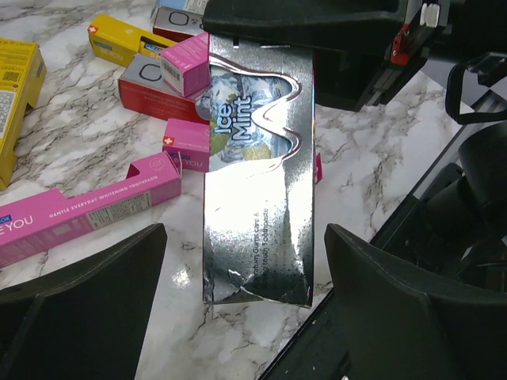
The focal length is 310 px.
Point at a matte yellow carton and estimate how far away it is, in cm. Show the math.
Location: (116, 39)
Opposite edges: (120, 64), (135, 27)
Apparent size = sqrt((135 - 120)^2 + (64 - 27)^2) = 40 px
Real size ≈ 4.7 cm
Distance = focal length * real size / apparent size = 310 * 4.7 / 40 = 36.4 cm
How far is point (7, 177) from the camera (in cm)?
27.7
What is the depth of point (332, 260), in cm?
13.7
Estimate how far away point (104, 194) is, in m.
0.258
